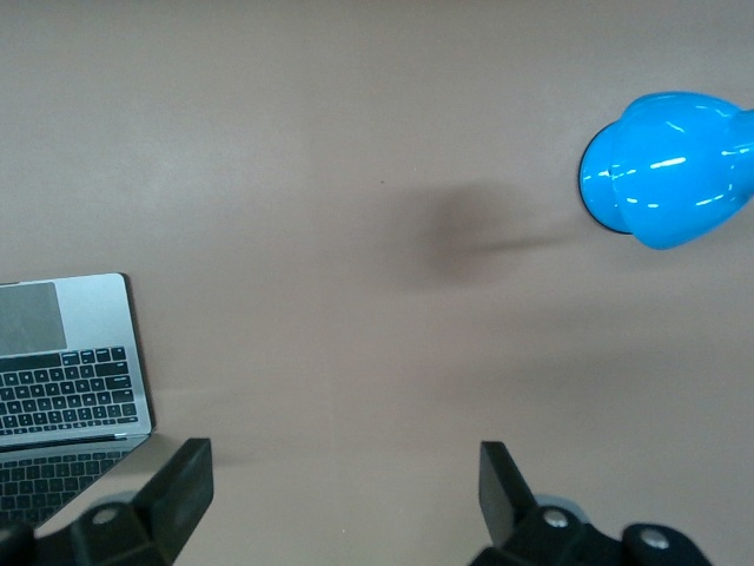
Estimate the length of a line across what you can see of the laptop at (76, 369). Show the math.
Physical size ~ 25.2 cm
Edge pixels: (76, 277), (76, 495)
Apparent size = 495 - 277 = 218 px
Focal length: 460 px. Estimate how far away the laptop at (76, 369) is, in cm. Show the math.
Distance from the camera = focal length * physical size / apparent size = 460 * 25.2 / 218 = 53.2 cm
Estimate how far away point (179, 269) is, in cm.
56.3
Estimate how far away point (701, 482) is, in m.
0.62
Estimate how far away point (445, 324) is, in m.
0.58
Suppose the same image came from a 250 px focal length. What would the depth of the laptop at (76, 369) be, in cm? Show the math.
Distance from the camera = focal length * physical size / apparent size = 250 * 25.2 / 218 = 28.9 cm
